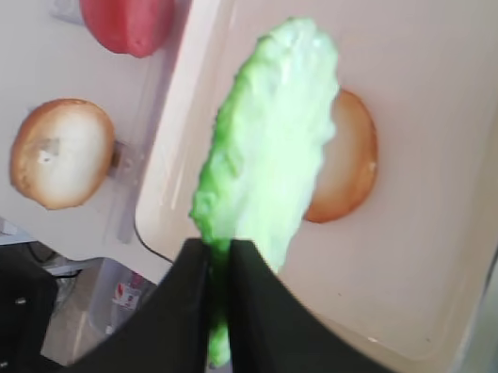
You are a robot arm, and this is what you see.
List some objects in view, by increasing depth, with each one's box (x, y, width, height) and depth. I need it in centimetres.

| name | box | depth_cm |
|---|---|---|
| bread bun slice | [304, 89, 74, 134] | 31.3 |
| bread bun slice | [10, 99, 105, 111] | 37.3 |

